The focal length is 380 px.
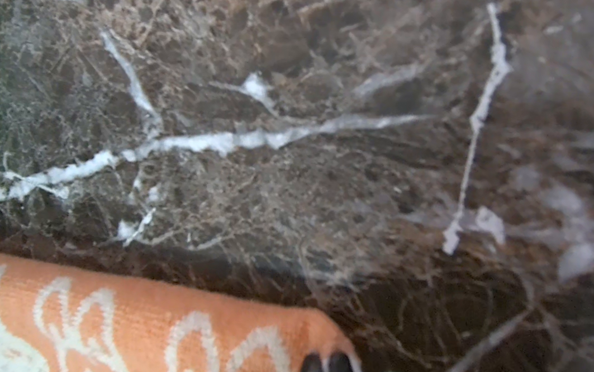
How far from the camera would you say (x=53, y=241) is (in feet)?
0.526

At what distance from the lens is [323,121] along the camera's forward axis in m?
0.102

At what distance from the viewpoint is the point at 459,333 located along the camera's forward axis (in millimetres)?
94

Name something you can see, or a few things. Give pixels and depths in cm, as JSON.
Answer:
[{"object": "orange towel", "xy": [80, 366], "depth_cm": 14.8}]

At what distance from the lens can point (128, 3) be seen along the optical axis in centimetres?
12.7

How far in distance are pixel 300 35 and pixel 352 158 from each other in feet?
0.114

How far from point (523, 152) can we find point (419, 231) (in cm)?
3.0

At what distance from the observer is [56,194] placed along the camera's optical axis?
15.6 centimetres

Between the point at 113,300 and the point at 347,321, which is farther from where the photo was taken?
the point at 113,300

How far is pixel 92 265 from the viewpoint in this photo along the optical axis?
0.152 m

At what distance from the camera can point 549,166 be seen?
80 mm

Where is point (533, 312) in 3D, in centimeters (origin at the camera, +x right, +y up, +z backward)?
(5.5, -2.7, -8.5)

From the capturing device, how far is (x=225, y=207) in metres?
0.120

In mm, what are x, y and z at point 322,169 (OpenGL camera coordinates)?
(8, 5, -104)

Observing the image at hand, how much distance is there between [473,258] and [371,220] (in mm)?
26

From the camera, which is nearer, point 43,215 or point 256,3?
point 256,3

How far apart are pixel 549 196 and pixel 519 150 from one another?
0.45 inches

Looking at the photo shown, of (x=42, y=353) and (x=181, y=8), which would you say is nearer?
(x=181, y=8)
